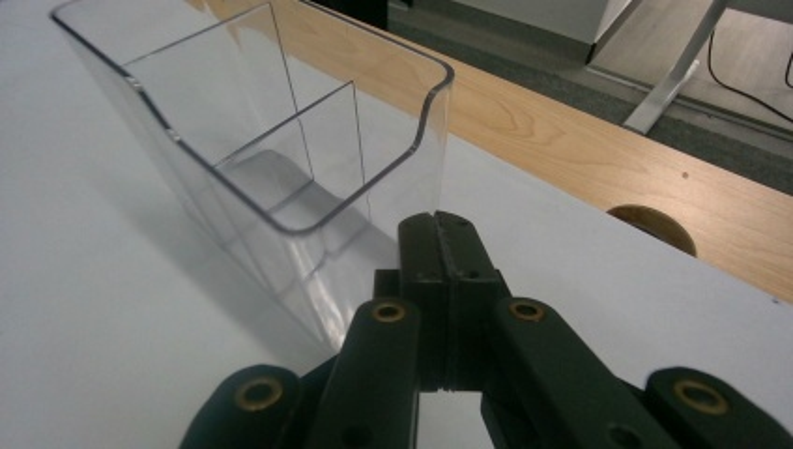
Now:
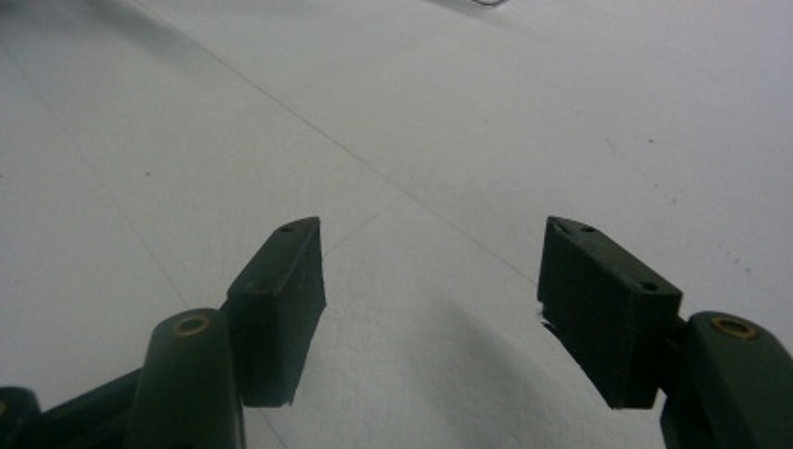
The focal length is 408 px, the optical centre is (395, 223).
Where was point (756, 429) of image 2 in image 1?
on the gripper
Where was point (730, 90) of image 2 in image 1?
out of view
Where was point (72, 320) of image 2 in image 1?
out of view
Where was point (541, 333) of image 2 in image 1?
out of view
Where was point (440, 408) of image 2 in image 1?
out of view
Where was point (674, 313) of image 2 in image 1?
on the gripper
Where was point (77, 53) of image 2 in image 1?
out of view
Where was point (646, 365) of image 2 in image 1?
on the gripper
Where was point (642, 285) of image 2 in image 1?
on the gripper
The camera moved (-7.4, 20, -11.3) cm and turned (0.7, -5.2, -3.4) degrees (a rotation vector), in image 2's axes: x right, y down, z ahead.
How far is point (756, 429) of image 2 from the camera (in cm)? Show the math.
In image 1: it moves with the camera, so can't triangulate
Depth by eye: about 4.7 cm
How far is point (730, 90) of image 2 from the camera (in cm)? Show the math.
In image 1: out of view, so can't triangulate
Depth by eye: about 20.6 cm
